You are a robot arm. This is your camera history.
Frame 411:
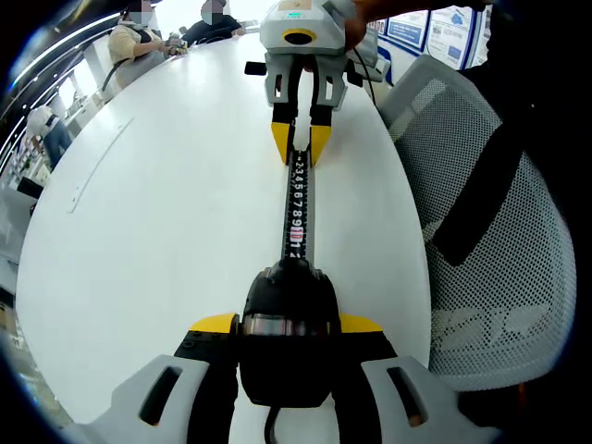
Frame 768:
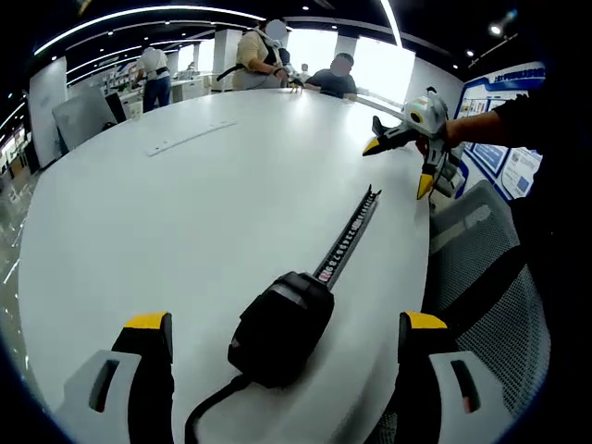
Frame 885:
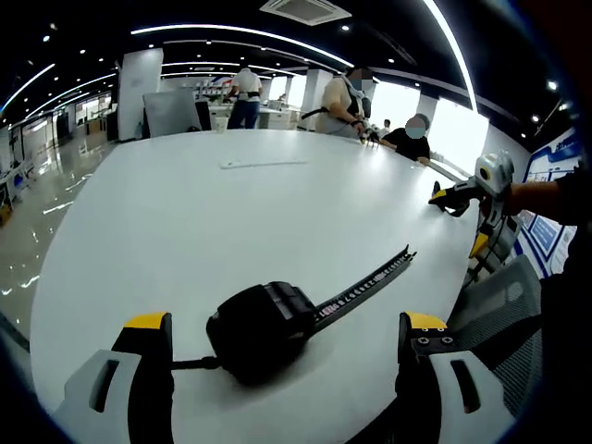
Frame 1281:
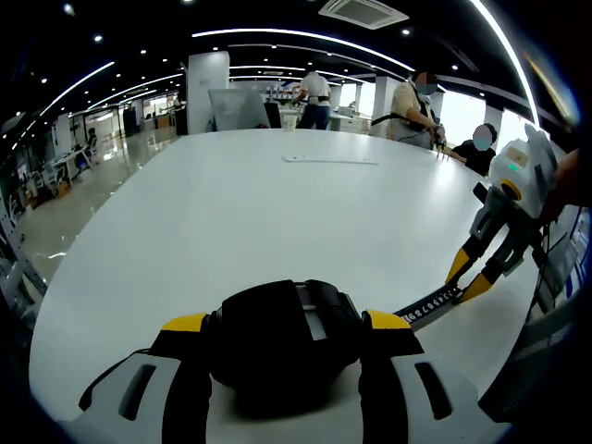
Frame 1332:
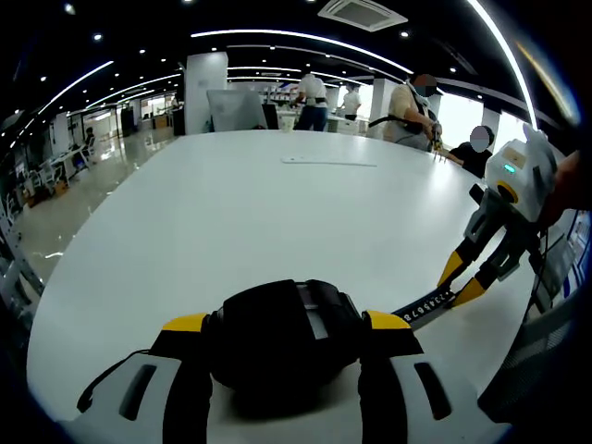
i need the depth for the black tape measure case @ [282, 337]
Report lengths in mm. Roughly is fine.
Estimated at 69 mm.
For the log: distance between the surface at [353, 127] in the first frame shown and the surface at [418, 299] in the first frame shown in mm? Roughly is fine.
Roughly 254 mm in a straight line.
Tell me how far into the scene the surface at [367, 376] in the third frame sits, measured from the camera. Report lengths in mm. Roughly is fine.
Somewhere near 151 mm.
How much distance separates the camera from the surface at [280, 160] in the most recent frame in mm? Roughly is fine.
I'd estimate 528 mm.
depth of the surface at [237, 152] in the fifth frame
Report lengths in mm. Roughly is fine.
The surface at [237, 152] in the fifth frame sits about 585 mm away.
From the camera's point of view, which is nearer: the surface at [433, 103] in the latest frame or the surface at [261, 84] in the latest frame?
The surface at [433, 103] in the latest frame, by the look of it.
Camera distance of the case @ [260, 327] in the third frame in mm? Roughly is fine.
I'd estimate 108 mm.
